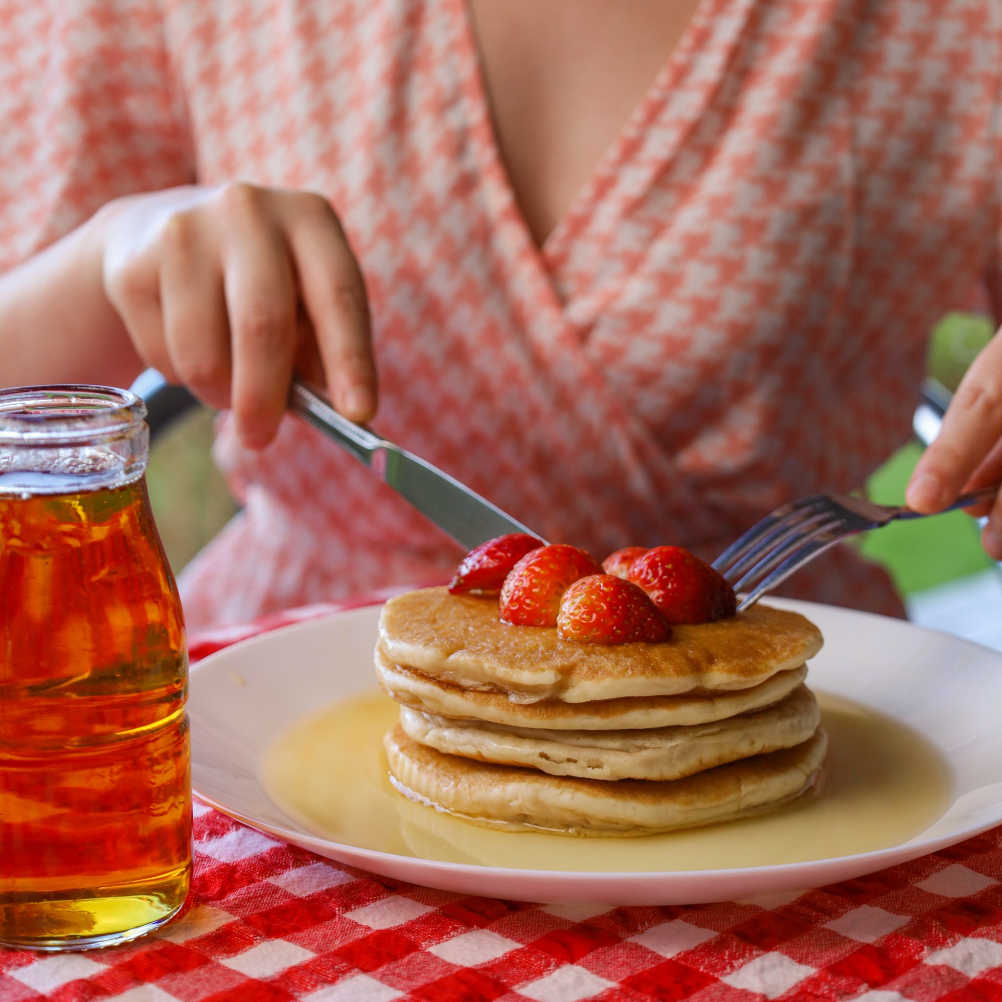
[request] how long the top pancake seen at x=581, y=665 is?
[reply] 4.3 in
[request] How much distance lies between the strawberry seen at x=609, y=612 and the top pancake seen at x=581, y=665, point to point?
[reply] 0.7 in
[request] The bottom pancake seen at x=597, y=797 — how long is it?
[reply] 4.1 in
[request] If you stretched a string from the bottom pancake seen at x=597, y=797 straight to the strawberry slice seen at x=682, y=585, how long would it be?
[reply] 2.6 in
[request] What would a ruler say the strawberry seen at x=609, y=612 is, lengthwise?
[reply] 1.1 in
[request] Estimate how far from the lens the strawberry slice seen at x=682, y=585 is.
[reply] 18.1 in
